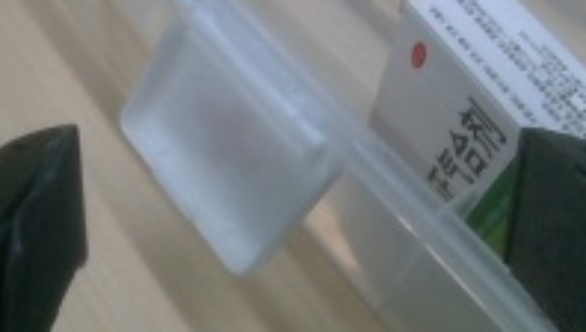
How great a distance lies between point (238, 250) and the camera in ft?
0.617

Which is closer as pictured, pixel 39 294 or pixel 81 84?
pixel 39 294

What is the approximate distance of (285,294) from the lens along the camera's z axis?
0.238 meters

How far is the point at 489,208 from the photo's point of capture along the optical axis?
0.194 meters

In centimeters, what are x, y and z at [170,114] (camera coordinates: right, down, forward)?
(-3.8, -1.6, 19.8)

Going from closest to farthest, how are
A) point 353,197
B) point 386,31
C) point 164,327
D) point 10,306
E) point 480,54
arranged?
point 10,306 < point 480,54 < point 353,197 < point 164,327 < point 386,31

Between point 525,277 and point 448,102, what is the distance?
0.302 feet

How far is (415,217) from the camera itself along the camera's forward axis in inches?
6.07

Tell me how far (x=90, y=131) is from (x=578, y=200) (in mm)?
215

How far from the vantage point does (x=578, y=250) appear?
8.8 centimetres

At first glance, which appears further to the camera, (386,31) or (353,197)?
(386,31)

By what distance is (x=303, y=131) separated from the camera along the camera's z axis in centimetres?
15.9

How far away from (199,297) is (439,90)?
0.373ft

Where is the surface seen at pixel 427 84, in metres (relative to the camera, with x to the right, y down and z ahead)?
(0.039, -0.024, 0.190)

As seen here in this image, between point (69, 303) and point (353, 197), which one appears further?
point (69, 303)

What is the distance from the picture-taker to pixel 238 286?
0.783 feet

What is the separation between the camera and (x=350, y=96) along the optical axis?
0.277 meters

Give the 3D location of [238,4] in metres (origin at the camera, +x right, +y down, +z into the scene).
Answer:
(-0.015, -0.043, 0.170)

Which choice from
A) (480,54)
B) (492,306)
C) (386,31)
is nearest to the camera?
(492,306)

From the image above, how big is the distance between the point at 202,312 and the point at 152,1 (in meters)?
0.123

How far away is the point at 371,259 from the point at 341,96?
0.084 metres

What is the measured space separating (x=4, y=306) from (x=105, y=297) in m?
0.173

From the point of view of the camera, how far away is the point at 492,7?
0.178 meters
